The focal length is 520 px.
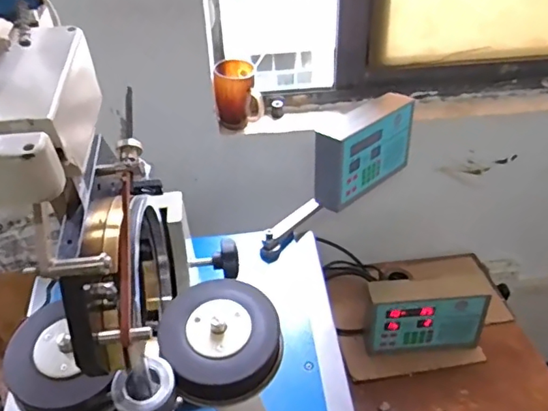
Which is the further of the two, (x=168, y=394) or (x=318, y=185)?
(x=318, y=185)

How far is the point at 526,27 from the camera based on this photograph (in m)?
1.09

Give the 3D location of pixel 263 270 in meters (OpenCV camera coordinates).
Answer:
(-0.019, 0.113, 0.906)

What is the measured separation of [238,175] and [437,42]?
1.622 feet

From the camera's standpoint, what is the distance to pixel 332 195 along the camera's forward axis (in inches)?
36.12

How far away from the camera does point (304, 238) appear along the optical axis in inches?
38.13

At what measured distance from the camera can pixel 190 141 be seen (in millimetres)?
991

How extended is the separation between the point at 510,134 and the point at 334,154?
0.43 metres

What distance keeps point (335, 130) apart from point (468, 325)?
0.46 m

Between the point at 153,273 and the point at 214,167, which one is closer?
the point at 153,273

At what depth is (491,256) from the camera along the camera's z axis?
1.29 metres

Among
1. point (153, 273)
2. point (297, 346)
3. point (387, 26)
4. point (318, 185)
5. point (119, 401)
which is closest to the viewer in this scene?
point (119, 401)

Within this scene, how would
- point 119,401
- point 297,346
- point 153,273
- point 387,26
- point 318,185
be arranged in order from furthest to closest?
point 387,26 > point 318,185 > point 297,346 > point 153,273 > point 119,401

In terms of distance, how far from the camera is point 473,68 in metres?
1.08

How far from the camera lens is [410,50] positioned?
1062 millimetres

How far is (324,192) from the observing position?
923 mm

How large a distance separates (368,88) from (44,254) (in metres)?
0.86

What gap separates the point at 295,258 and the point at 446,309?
0.31m

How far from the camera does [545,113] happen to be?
1.05 m

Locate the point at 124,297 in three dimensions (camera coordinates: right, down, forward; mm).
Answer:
(-142, 87, 493)

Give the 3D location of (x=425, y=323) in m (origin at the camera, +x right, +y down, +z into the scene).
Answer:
(0.289, 0.226, 0.996)

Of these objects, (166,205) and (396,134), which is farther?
(396,134)

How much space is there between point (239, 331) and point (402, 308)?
1.629 ft
